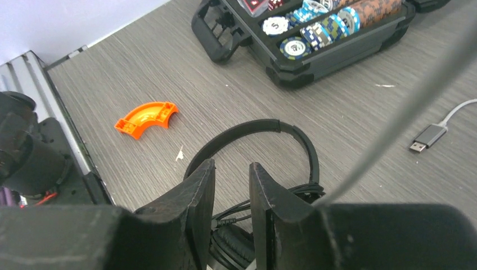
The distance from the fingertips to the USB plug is 0.268m.
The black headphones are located 0.087m from the end effector's fingertips.
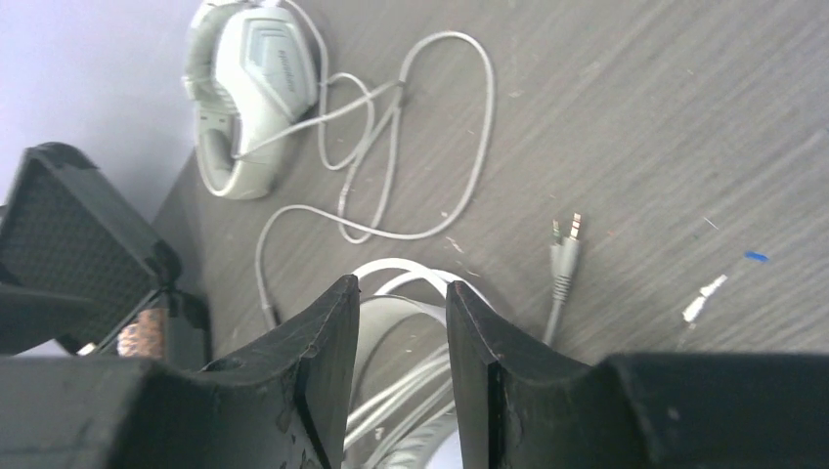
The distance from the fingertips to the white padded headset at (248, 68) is 0.321m.
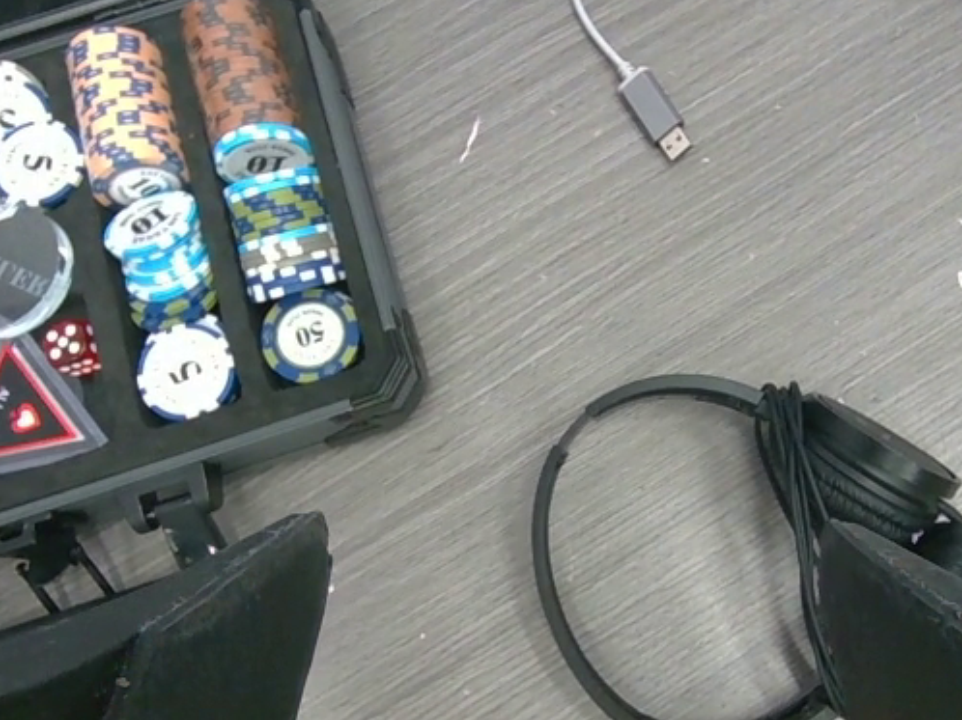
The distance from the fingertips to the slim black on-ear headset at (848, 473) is 0.184m.
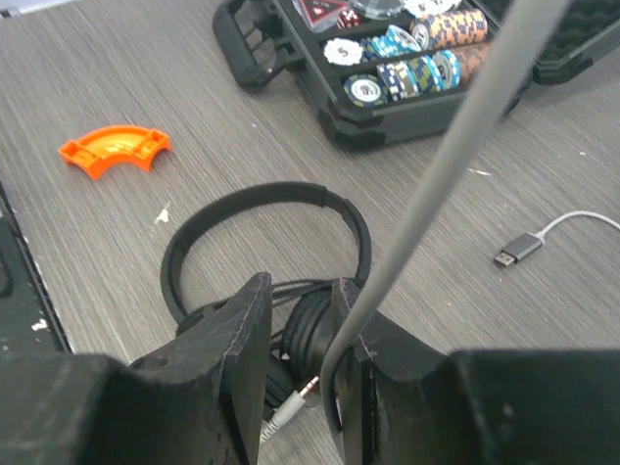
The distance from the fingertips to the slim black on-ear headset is 0.109m.
